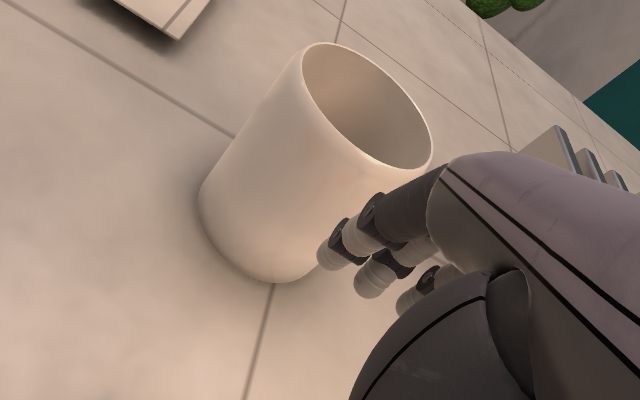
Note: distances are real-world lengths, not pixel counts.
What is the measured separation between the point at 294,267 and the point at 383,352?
25.9cm

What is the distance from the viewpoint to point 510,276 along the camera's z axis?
0.08 meters

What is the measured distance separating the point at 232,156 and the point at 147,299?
0.10 metres

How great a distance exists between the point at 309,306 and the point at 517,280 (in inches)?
11.60

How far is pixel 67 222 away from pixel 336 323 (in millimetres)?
199

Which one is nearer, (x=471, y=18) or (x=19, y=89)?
(x=19, y=89)

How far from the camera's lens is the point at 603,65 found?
327.3cm

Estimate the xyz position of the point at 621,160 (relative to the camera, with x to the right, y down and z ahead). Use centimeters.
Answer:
(75.0, -9.8, 119.0)

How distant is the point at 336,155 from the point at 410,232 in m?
0.12

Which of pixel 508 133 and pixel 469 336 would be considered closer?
pixel 469 336

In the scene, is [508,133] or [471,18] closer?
[508,133]

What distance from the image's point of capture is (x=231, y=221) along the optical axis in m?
0.32

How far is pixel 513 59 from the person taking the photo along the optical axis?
3.742 ft

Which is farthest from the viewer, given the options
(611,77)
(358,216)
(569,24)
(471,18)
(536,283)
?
(569,24)

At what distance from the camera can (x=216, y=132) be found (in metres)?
0.41

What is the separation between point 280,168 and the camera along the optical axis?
0.920 feet

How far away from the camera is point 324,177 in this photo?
0.886ft

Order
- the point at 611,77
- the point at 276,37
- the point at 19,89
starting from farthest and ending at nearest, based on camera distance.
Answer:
the point at 611,77, the point at 276,37, the point at 19,89

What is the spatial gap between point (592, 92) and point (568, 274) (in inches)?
146.44

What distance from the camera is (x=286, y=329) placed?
0.34m

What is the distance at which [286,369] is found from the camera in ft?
1.04

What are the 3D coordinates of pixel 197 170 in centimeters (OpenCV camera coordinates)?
(-9.5, -2.3, 37.2)

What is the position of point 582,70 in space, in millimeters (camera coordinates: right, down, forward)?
(1884, -929, 3435)
